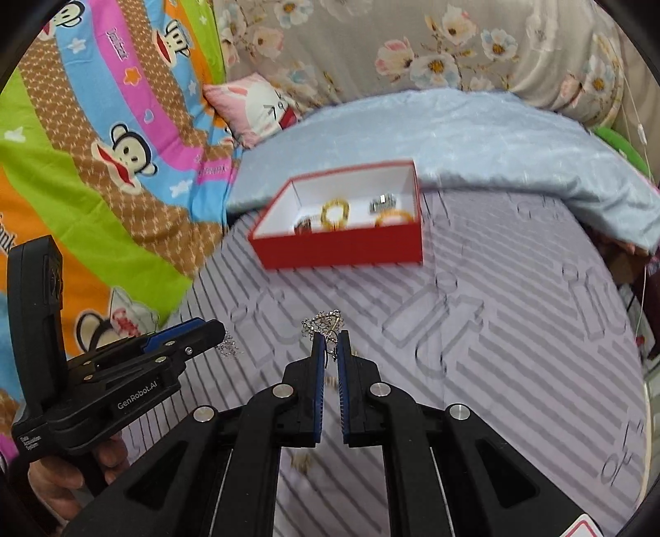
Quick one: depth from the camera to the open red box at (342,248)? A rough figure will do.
31cm

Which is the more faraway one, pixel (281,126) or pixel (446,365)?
Pixel (281,126)

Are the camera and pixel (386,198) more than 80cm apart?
No

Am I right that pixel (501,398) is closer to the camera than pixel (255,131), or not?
Yes

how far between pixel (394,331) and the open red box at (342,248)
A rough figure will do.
12cm

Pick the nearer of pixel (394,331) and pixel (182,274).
Pixel (394,331)

